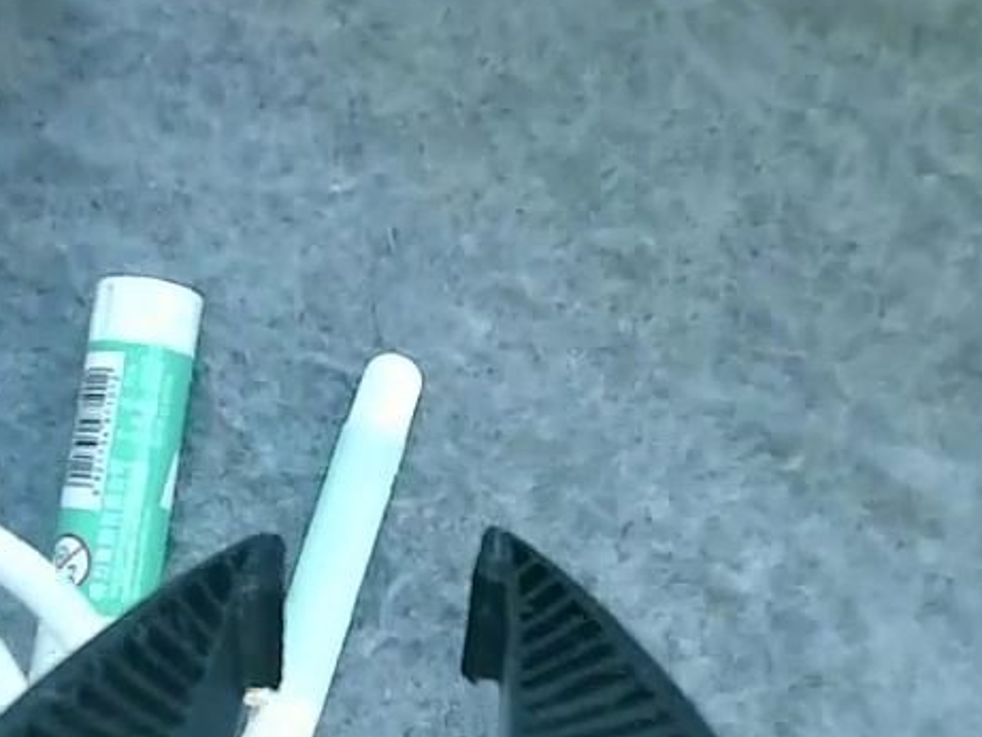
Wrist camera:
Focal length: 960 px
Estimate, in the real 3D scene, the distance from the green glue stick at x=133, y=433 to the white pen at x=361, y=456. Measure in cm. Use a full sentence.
Measured in 3D, the distance from the green glue stick at x=133, y=433 to the white pen at x=361, y=456 is 4.0 cm.
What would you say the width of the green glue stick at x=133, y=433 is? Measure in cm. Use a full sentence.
The width across the green glue stick at x=133, y=433 works out to 1.9 cm.
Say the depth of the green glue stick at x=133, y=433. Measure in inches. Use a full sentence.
The depth of the green glue stick at x=133, y=433 is 6.6 in.
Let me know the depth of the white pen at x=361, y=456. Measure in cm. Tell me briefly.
The depth of the white pen at x=361, y=456 is 17.2 cm.
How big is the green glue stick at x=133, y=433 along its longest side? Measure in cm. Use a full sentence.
The object referred to as the green glue stick at x=133, y=433 is roughly 5.8 cm long.
